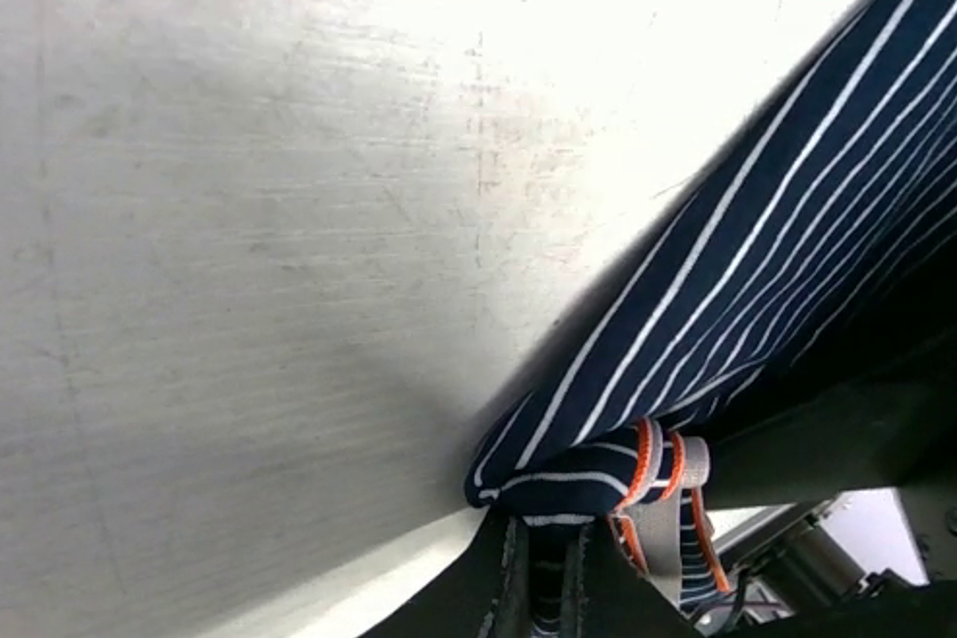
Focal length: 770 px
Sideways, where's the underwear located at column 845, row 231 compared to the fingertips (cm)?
right 5.2 centimetres

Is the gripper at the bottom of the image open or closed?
The gripper is closed on a piece of striped fabric.

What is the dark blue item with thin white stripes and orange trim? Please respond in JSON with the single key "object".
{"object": "garment"}

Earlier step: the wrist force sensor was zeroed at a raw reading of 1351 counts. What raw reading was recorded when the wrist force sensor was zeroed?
1351 counts

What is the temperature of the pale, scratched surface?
The photo cannot show that.

